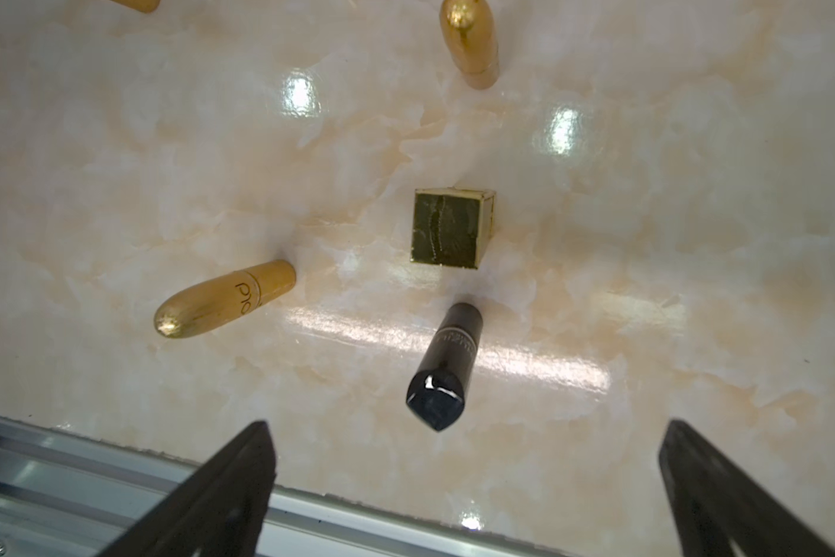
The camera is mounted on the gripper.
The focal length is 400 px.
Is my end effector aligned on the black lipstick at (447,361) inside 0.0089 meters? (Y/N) N.
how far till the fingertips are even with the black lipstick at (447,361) 0.046 meters.
